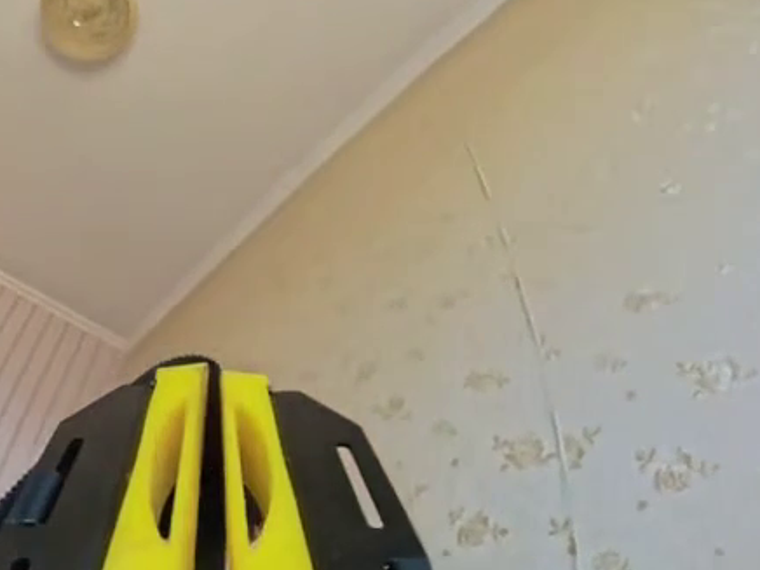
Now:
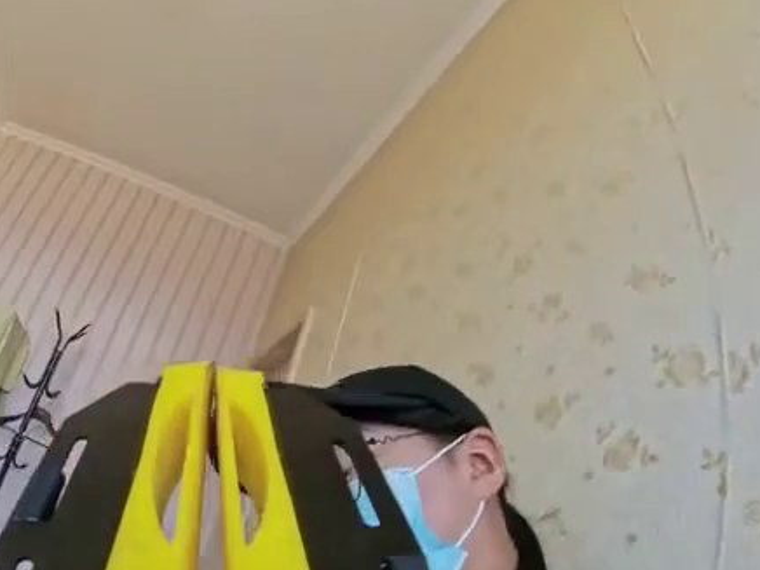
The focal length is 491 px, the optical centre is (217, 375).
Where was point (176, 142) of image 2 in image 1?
[27, 236]
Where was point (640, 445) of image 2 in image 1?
[490, 522]
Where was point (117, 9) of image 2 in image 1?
out of view
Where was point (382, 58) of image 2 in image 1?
[236, 174]
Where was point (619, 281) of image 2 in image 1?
[457, 383]
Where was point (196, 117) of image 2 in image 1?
[50, 214]
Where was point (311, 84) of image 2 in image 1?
[165, 193]
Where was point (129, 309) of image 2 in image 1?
out of view
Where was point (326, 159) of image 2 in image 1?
[172, 266]
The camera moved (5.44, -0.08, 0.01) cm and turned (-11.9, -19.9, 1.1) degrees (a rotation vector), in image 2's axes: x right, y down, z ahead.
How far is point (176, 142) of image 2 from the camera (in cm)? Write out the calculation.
Match in image 1: (27, 236)
Lens distortion: too large to triangulate
Depth by eye ≈ 284.1 cm
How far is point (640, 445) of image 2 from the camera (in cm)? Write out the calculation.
Match in image 1: (490, 522)
Lens distortion: too large to triangulate
Depth by eye ≈ 54.4 cm
